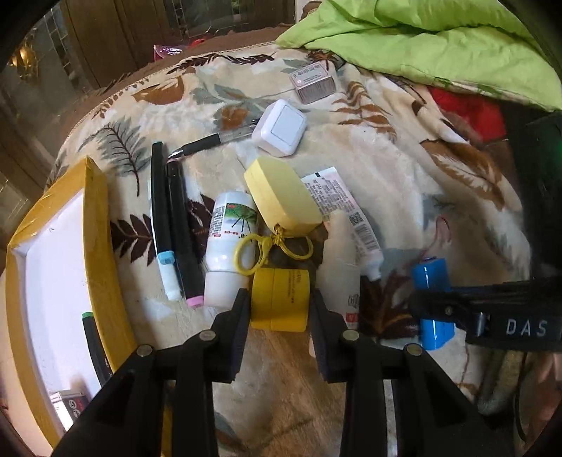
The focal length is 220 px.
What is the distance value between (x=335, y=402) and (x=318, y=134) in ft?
0.76

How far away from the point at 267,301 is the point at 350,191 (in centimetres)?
11.8

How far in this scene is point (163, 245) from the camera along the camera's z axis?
141 mm

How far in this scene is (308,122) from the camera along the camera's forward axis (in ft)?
0.69

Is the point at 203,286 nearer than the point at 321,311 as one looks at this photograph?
No

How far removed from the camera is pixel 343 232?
133 millimetres

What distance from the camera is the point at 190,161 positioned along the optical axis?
0.19 meters

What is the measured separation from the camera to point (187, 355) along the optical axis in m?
0.06

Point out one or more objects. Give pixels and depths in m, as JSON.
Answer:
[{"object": "leaf-patterned blanket", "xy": [404, 169], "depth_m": 0.160}, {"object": "yellow case", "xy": [281, 193], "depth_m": 0.142}, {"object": "small yellow jar", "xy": [281, 299], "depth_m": 0.113}, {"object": "white square box", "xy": [281, 128], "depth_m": 0.174}, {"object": "white bottle", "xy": [228, 246], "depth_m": 0.129}, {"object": "yellow-rimmed tray", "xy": [95, 225], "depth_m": 0.136}]

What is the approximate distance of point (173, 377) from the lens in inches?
2.39

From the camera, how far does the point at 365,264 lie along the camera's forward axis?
0.14 meters

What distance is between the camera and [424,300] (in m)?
0.11

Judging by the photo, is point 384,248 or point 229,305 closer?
point 229,305

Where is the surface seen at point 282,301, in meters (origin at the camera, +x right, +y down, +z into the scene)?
(0.002, 0.034, 0.113)

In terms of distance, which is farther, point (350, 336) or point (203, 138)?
point (203, 138)

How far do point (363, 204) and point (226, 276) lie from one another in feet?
0.41

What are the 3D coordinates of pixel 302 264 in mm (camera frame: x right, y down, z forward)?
(17, 20, 154)

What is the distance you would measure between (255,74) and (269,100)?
0.321ft
